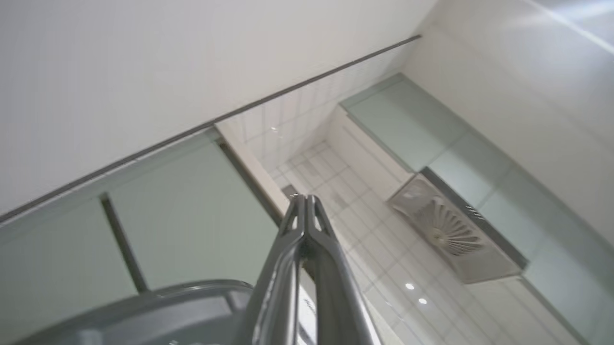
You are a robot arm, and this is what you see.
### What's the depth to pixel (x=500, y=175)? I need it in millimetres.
1073 mm.

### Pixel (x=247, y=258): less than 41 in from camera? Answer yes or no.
Yes.

